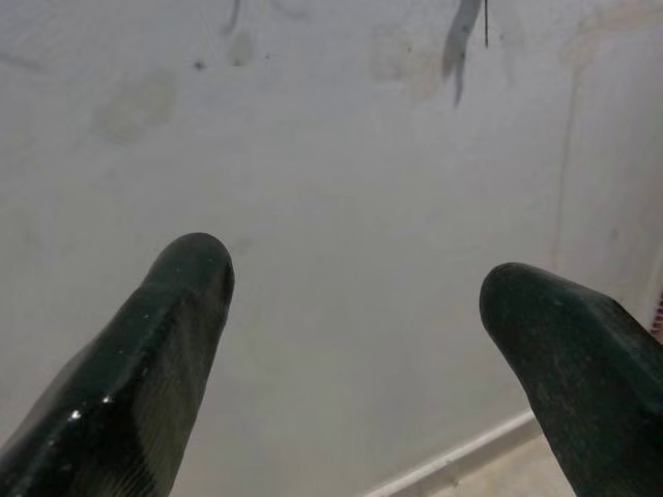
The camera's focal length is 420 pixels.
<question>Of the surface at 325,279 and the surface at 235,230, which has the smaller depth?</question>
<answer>The surface at 235,230</answer>
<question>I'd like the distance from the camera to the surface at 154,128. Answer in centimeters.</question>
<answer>Around 39.1 cm</answer>
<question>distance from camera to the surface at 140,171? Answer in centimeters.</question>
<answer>Around 40.3 cm</answer>
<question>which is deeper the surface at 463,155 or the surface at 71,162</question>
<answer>The surface at 463,155</answer>
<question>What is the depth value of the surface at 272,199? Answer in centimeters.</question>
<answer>Around 46.7 cm</answer>
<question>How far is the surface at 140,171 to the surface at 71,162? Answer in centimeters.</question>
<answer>Around 5.6 cm</answer>
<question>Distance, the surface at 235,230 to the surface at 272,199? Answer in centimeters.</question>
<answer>Around 5.3 cm</answer>
